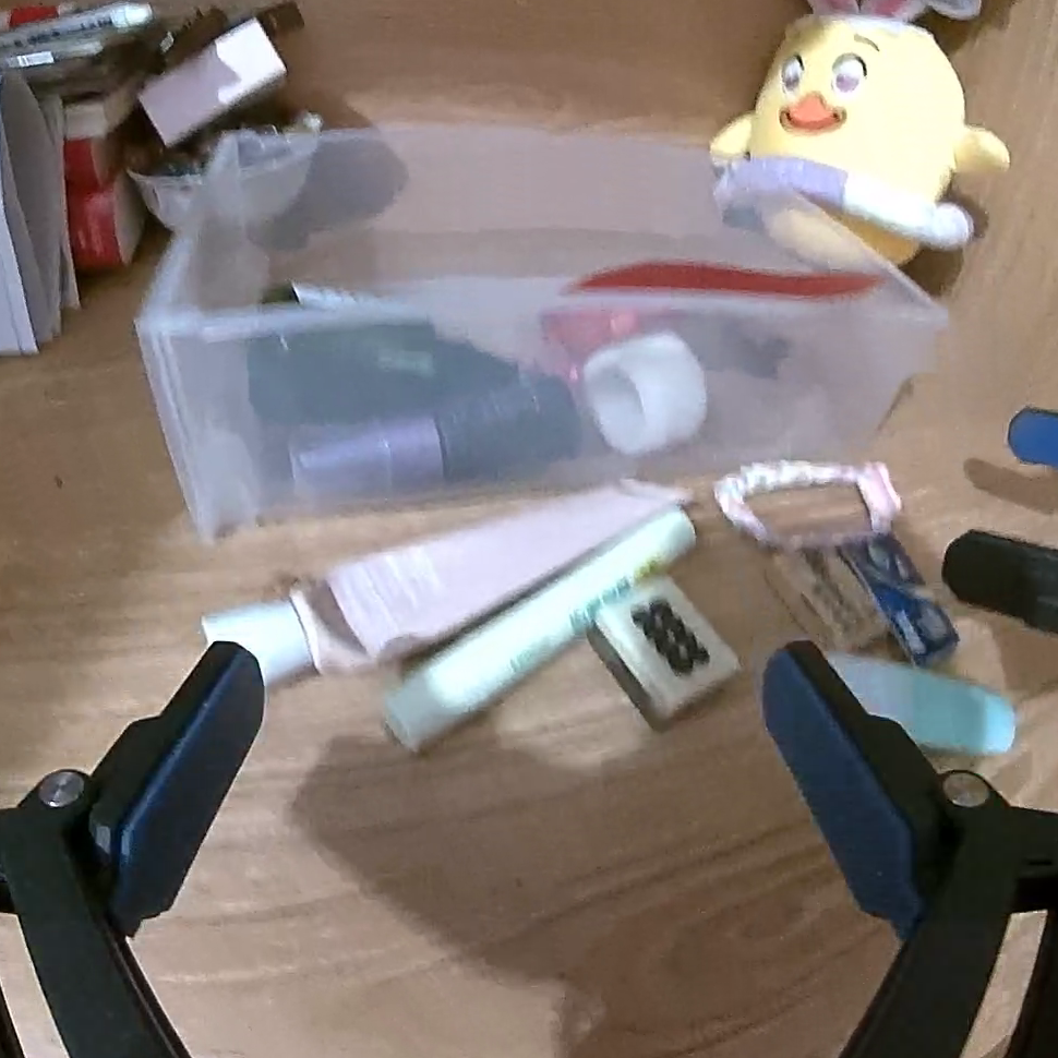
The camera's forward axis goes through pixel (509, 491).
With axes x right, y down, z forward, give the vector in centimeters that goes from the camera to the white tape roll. (4.0, -2.2, 19.9)
